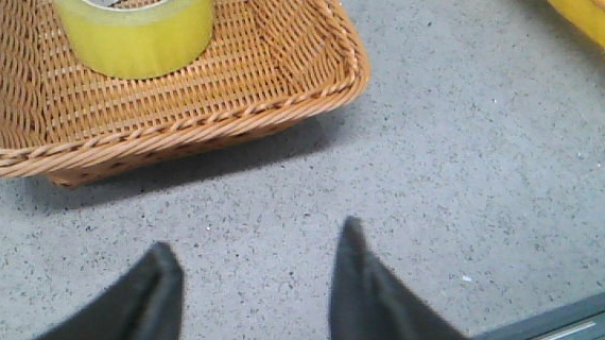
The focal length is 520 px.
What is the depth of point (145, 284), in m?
0.096
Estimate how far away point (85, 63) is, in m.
0.380
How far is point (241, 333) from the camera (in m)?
0.290
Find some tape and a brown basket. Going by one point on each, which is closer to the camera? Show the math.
Tape: pixel (151, 40), depth: about 35.2 cm
Brown basket: pixel (282, 62), depth: about 38.8 cm
Depths: 35.2 < 38.8
Answer: tape
